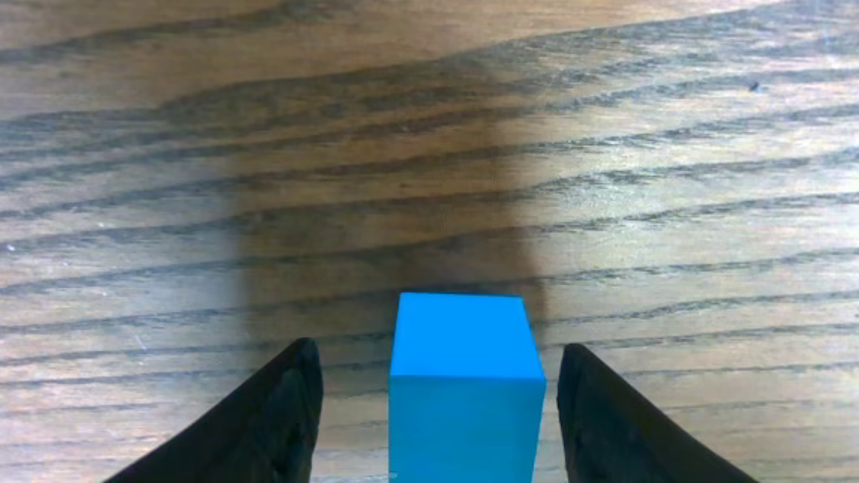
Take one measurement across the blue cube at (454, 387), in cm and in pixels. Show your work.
Physical size ~ 2.5 cm
Edges: (390, 387), (544, 387)
Apparent size = 544 - 390 = 154 px
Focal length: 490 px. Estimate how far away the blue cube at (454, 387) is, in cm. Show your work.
Depth = focal length * physical size / apparent size = 490 * 2.5 / 154 = 8.0 cm
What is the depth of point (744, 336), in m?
0.105
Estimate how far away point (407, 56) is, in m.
0.085
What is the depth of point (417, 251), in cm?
9.8
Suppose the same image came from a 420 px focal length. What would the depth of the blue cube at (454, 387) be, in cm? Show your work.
Depth = focal length * physical size / apparent size = 420 * 2.5 / 154 = 6.8 cm
